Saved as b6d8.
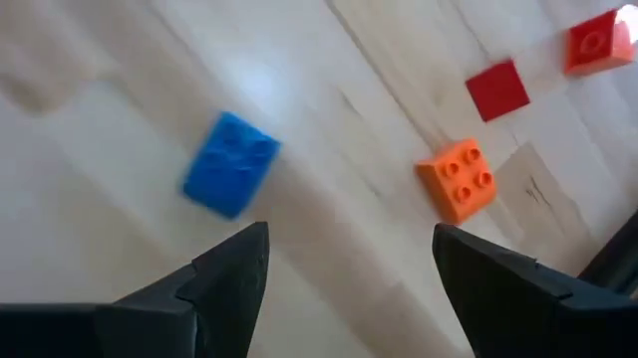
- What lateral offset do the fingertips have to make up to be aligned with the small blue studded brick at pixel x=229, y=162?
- 5.6 cm to the left
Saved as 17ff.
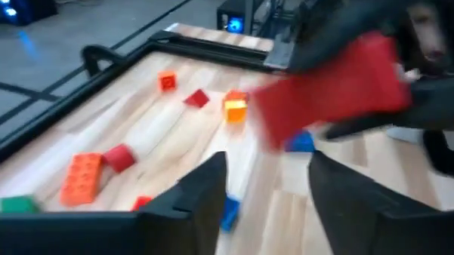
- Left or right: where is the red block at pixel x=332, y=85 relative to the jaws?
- right
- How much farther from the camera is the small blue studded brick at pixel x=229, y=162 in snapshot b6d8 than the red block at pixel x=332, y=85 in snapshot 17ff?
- 4.5 cm
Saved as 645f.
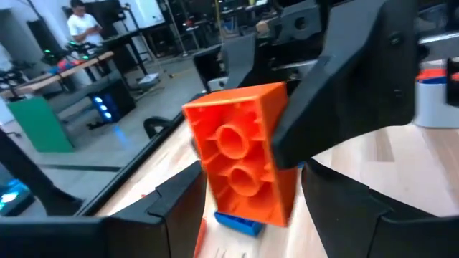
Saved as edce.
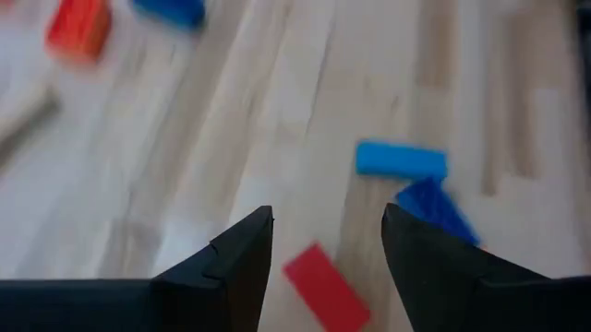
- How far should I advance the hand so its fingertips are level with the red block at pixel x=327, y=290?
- 5.9 cm
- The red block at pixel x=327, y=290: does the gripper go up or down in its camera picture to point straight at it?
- down
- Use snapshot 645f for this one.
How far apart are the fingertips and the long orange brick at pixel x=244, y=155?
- 3.2 cm
